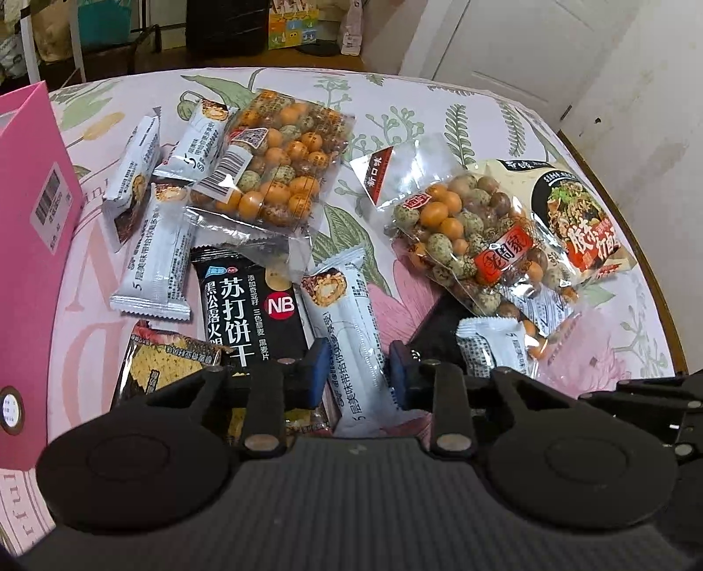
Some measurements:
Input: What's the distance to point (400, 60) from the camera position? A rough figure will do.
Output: Roughly 42 inches from the viewpoint.
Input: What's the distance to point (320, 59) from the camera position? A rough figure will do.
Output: Roughly 51 inches from the viewpoint.
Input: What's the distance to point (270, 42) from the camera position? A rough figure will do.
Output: Roughly 48 inches from the viewpoint.
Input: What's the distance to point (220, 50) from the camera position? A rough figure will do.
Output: Roughly 43 inches from the viewpoint.
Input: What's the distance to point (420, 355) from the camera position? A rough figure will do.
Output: Roughly 7 inches from the viewpoint.
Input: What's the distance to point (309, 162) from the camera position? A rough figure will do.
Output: Roughly 9 inches from the viewpoint.
